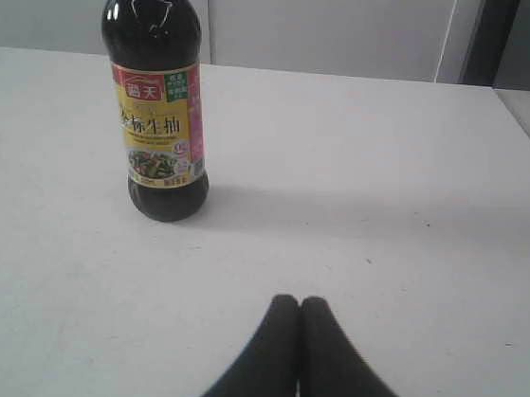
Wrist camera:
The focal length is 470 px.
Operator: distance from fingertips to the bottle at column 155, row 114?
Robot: I'd put it at 255 mm.
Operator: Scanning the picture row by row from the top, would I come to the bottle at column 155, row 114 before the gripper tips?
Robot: Yes.
